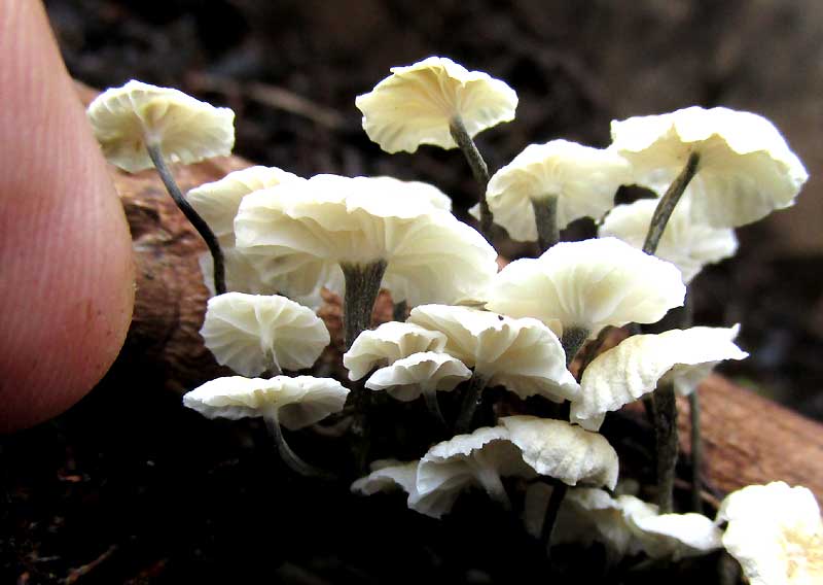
Where along the depth axis is the mushroom cap at (x=366, y=237), counting from the camera?
A) 33 millimetres B) 17 millimetres C) 65 millimetres D) 9 millimetres
C

From this vantage point, how far off is the slender black stem at (x=190, y=216)?
A) 154 millimetres B) 70 millimetres
B

Estimate the camera's range to the white mushroom at (x=719, y=158).
A) 71 millimetres B) 38 millimetres C) 20 millimetres D) 134 millimetres
A

Would you say the mushroom growing on wood at (x=272, y=405) sits under 30 millimetres away from the camera?
A) No B) Yes
A

Depth of the small white mushroom at (x=588, y=287) from the viewer?
A) 34 millimetres B) 120 millimetres C) 64 millimetres D) 18 millimetres
C

depth of pixel (x=164, y=350)
A) 38 millimetres B) 76 millimetres
B

Compute the norm of the vector from the white mushroom at (x=719, y=158) to the slender black stem at (x=190, y=216).
A) 33 millimetres B) 64 millimetres
A

What is the depth value of pixel (x=148, y=147)?
A) 71 millimetres B) 110 millimetres
A

